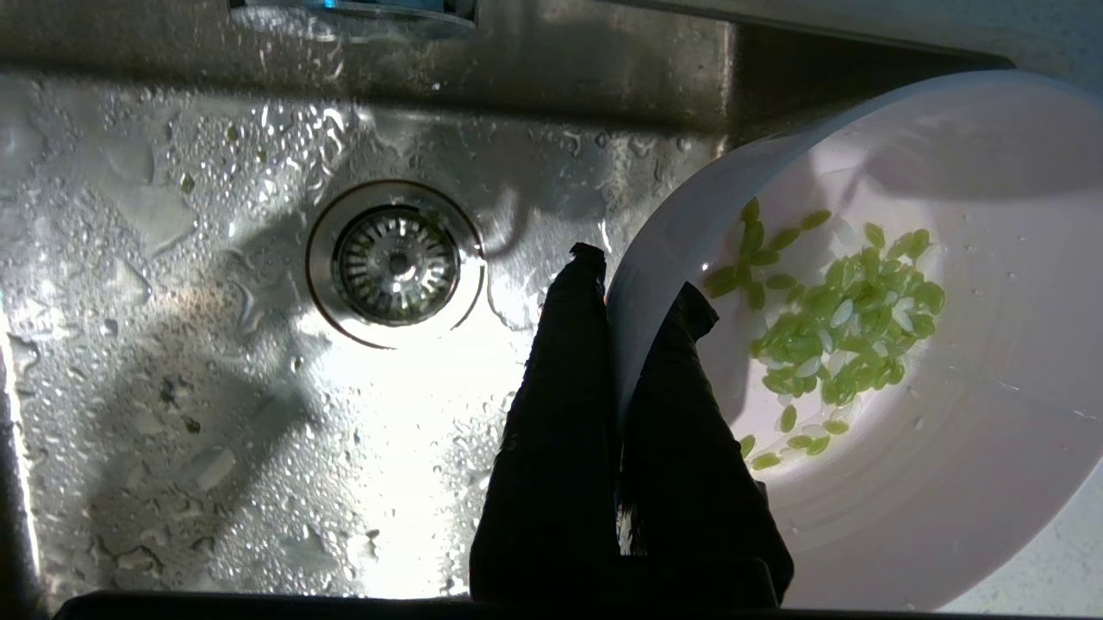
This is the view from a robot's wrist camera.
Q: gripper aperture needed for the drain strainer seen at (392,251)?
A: 11.4 cm
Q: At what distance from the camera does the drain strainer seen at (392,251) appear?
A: 38.2 cm
